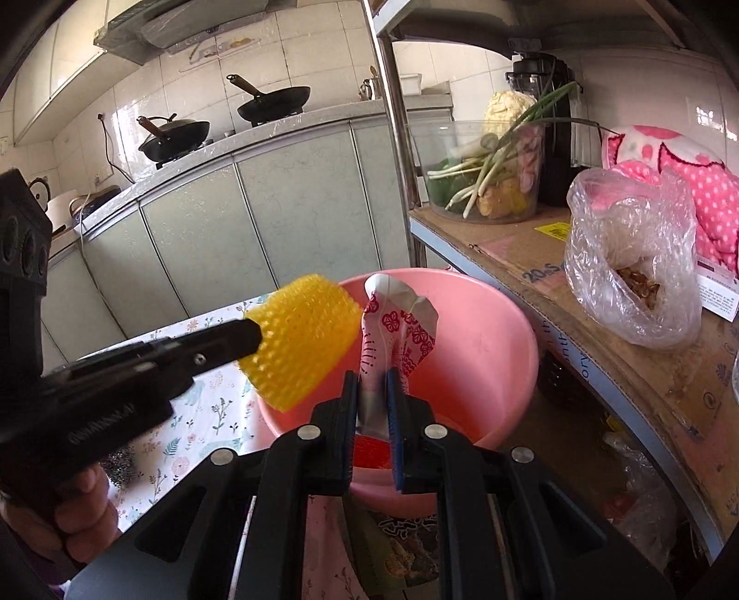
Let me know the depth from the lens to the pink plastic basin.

Approximately 11.8 in.

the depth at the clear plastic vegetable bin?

Approximately 13.7 in.

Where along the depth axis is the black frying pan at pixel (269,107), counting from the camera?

Approximately 33.1 in.

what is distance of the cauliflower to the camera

Approximately 11.6 in.

